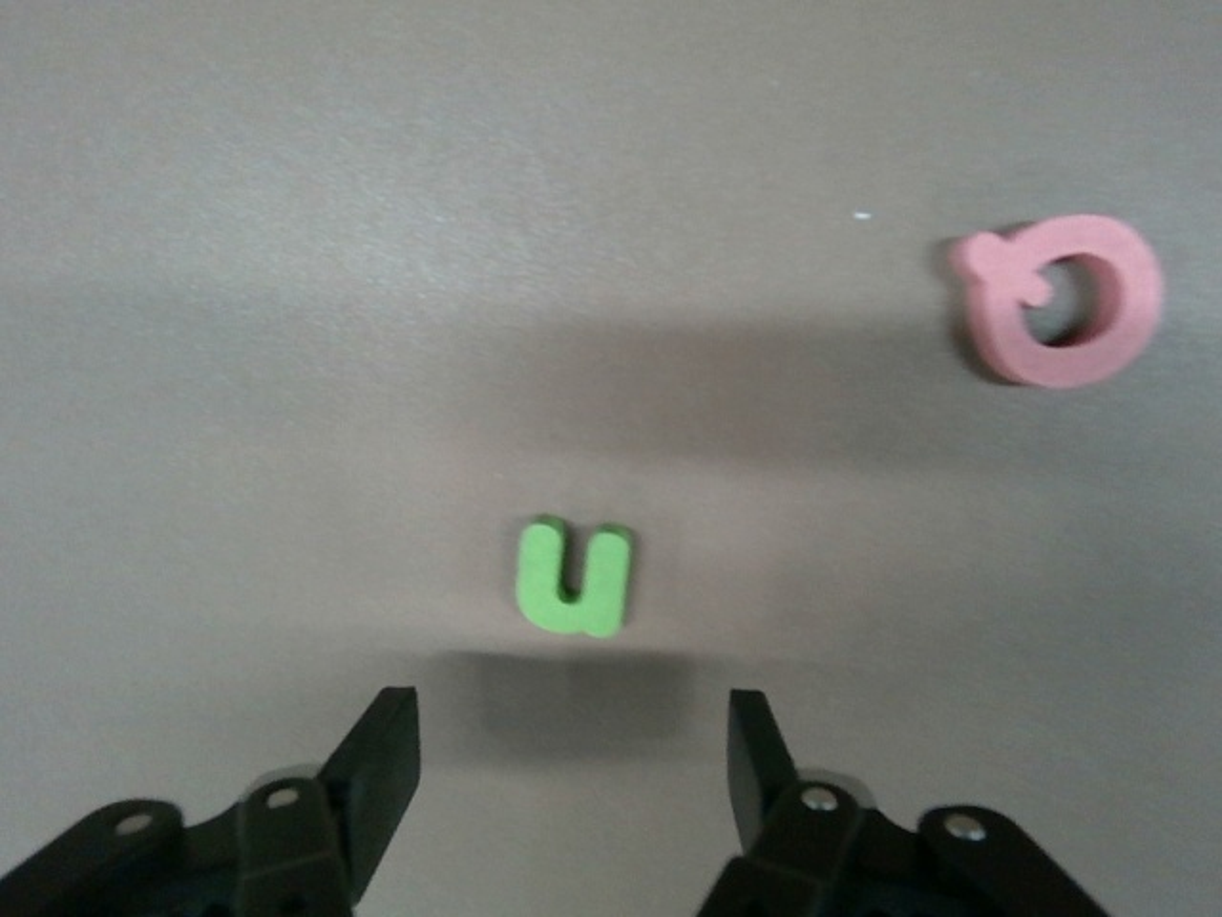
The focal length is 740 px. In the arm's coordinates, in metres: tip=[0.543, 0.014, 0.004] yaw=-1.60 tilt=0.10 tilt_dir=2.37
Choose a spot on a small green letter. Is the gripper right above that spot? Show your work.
Small green letter: at (592, 612)
Going straight down, the gripper lands at: (576, 722)
Error right in the image ≈ 0.005 m
Error up in the image ≈ 0.030 m
Image right, in the arm's axes = (cos(yaw), sin(yaw)) = (cos(-1.60), sin(-1.60)) = (-0.029, -1.000)
Image up, in the arm's axes = (-sin(yaw), cos(yaw)) = (1.000, -0.029)
Move = error right × image right + error up × image up = 0.005 × (-0.029, -1.000) + 0.030 × (1.000, -0.029) = (0.030, -0.006) m
New position = tip + move = (0.543, 0.014) + (0.030, -0.006) = (0.573, 0.008) m
Length of the move = √(0.030² + (-0.006)²) = 0.031 m
Lined up (within 0.02 m)? 0.031 ≥ 0.02, so no
